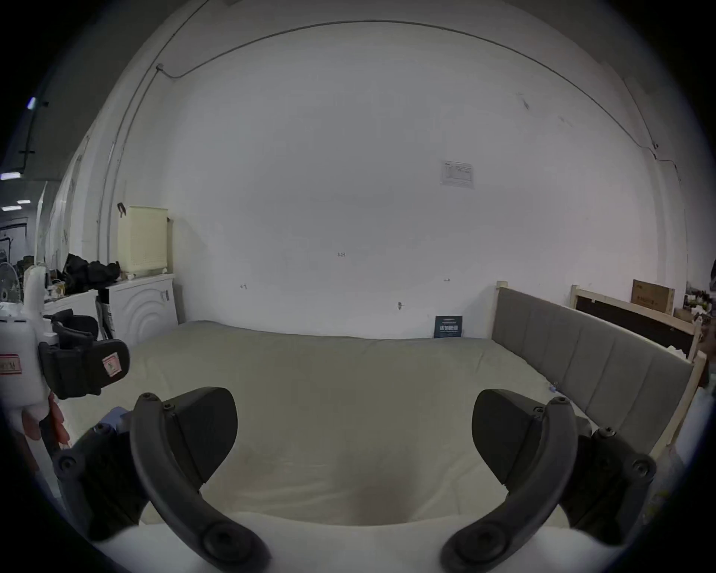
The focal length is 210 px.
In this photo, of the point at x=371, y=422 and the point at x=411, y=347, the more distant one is the point at x=411, y=347.
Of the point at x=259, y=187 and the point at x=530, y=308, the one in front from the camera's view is the point at x=530, y=308.
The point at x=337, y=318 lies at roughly one hundred twenty-three centimetres from the camera.
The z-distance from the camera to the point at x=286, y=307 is one hundred twenty-three centimetres.
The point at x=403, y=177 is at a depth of one hundred eight centimetres.
